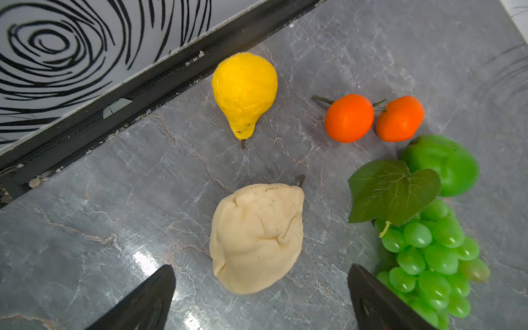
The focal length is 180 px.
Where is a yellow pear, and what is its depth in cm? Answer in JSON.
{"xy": [244, 76], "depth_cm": 13.5}
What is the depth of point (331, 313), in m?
0.176
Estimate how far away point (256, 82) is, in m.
0.137
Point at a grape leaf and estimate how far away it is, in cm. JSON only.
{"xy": [393, 194], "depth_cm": 16.0}
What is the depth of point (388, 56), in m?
0.224
